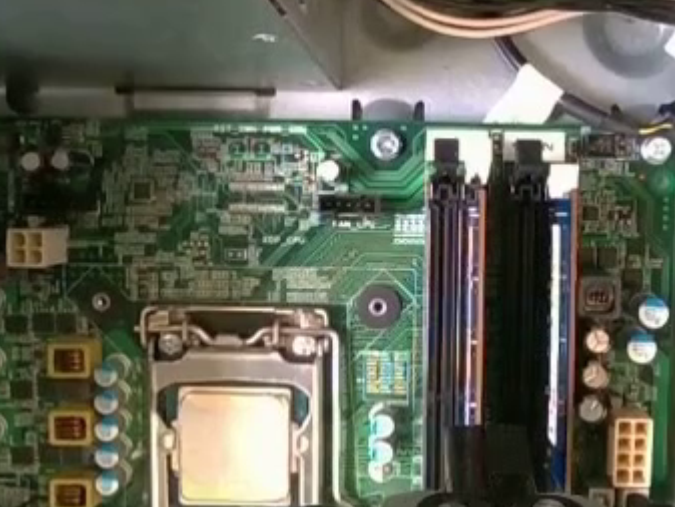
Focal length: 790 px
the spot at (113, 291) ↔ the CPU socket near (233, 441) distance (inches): 2.0
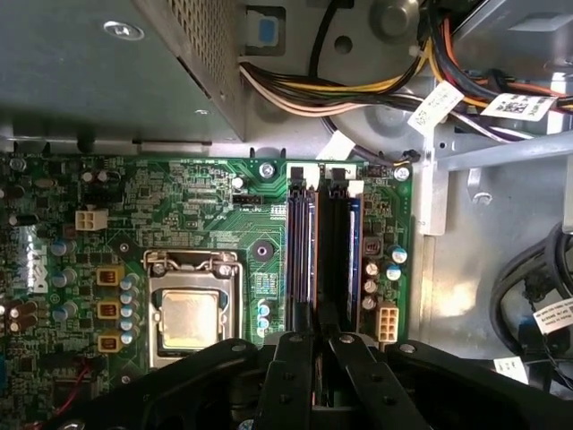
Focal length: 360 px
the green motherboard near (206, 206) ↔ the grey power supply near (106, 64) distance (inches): 4.6
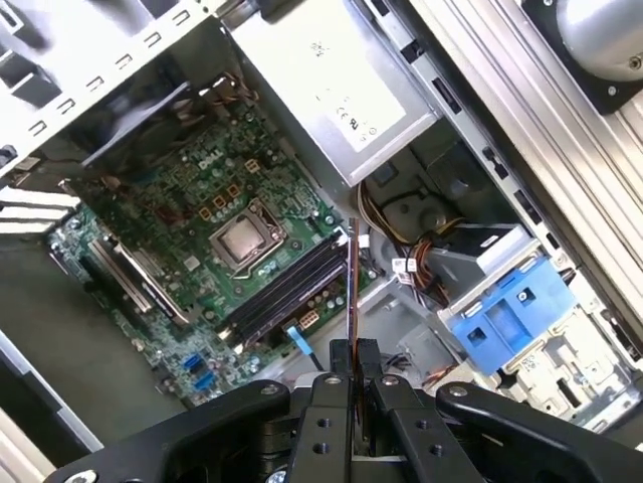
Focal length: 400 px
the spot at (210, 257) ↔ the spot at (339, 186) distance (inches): 6.8
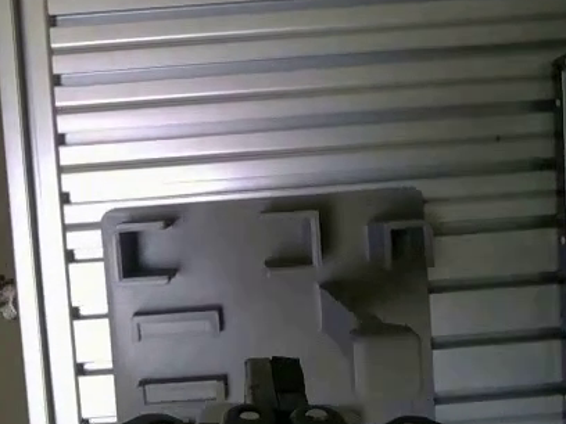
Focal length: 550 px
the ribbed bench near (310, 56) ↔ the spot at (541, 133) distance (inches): 6.6
